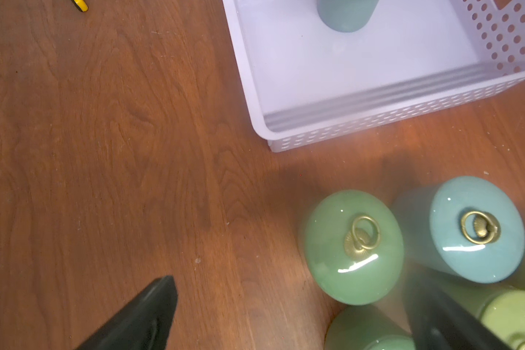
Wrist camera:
Horizontally speaking, is the green canister at (352, 239) between the blue-grey tea canister at (459, 220) and the left edge of the image? Format: JSON
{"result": "yes"}
With x increasing toward the image's left edge, which of the blue-grey tea canister at (459, 220) or the green canister at (352, 239) has the smaller x? Format: JSON
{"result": "the blue-grey tea canister"}
